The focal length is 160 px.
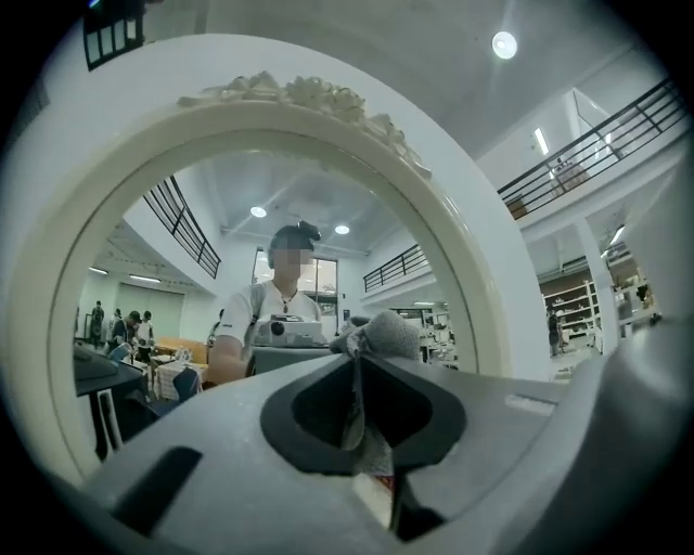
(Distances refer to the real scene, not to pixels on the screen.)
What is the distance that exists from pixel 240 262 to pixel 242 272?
14.63 inches

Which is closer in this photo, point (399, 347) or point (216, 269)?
point (399, 347)

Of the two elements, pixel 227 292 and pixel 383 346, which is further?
pixel 227 292

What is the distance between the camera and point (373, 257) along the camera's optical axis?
22.751ft

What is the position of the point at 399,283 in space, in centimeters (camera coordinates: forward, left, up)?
(517.3, -158.9, -24.3)

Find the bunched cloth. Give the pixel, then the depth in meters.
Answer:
(390, 331), 0.118 meters

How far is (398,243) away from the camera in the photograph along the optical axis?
5.635m

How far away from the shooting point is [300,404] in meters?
0.060

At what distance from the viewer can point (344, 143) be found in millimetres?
169

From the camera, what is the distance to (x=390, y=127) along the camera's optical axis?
6.42 inches

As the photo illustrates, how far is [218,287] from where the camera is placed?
14.523 feet

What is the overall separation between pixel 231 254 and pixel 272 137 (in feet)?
20.540

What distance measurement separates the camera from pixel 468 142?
268.2 centimetres

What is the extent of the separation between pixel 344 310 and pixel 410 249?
11.545ft

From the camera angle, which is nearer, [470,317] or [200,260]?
[470,317]

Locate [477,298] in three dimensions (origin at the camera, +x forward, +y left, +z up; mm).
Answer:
(173, -158, -28)

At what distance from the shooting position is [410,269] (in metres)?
5.072

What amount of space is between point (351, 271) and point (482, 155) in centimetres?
606.2
